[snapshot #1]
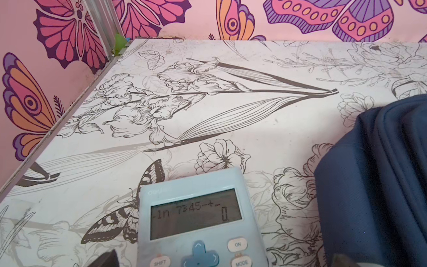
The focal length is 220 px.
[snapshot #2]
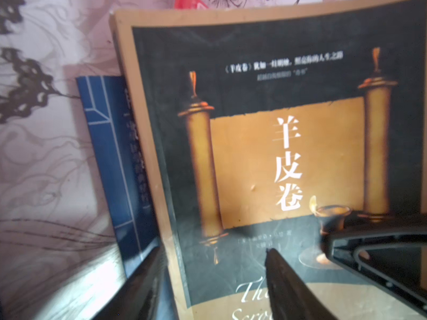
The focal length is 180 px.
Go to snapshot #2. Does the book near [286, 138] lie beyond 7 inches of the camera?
Nope.
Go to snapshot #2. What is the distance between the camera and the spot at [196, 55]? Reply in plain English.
The spot at [196, 55] sits about 3.2 inches away.
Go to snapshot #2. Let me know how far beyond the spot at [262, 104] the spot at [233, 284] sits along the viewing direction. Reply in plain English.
My estimate is 0.8 inches.
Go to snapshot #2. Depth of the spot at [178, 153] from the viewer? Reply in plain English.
I'd say 3.4 inches.
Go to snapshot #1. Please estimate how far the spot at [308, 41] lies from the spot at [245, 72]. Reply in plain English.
Around 6.7 inches, point to point.
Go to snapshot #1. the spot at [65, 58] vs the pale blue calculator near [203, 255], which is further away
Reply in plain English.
That would be the spot at [65, 58].
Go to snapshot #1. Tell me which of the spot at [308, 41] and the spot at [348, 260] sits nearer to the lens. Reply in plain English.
That would be the spot at [348, 260].
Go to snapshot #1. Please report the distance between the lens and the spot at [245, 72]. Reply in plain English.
Maybe 12.8 inches.
